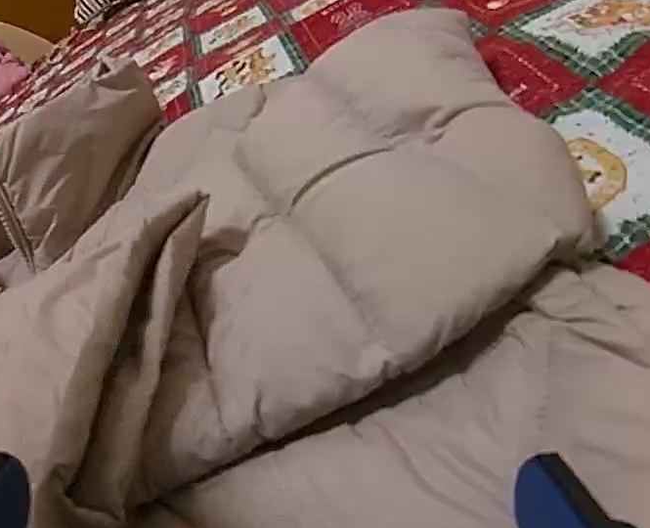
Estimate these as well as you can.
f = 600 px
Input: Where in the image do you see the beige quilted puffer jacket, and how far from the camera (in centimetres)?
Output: (285, 367), 14.6 cm
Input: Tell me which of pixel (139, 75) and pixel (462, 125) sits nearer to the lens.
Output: Pixel (462, 125) sits closer.
